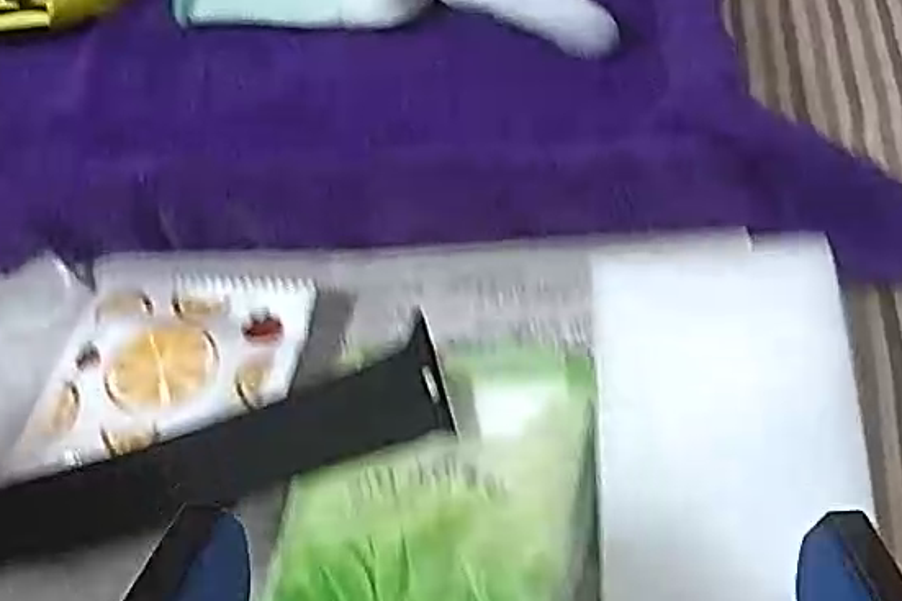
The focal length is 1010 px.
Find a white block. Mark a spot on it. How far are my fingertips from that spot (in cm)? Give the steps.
Where the fingertips would meet: at (532, 541), depth ≈ 12.9 cm
White block: at (726, 433), depth ≈ 18.2 cm
Forward = object depth - fingertip depth = 18.2 - 12.9 = 5.3 cm
Right of the fingertips ≈ 3.6 cm
Down from the fingertips ≈ -0.5 cm
Straight-line distance = √(forward² + right² + down²) = √(5.3² + 3.6² + (-0.5)²) = 6.4 cm
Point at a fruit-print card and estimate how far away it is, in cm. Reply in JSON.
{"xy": [172, 370], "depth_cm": 22.6}
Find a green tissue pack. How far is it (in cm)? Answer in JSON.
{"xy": [457, 547], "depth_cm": 17.9}
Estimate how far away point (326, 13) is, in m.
0.301
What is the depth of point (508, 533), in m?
0.181
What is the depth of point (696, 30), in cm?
24.5
